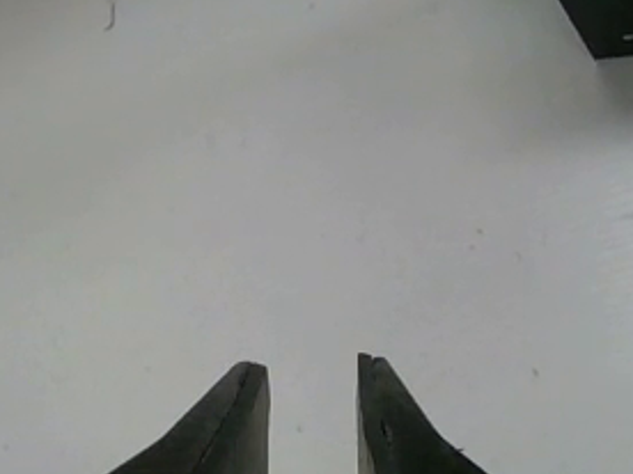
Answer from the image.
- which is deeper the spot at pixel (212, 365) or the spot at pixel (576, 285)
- The spot at pixel (212, 365).
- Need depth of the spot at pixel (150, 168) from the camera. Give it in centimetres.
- About 44.2 cm.
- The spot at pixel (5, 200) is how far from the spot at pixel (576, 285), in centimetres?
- About 30.9 cm.
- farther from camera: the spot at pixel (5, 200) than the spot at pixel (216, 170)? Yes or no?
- Yes.
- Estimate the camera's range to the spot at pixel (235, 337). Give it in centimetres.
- About 39.5 cm.
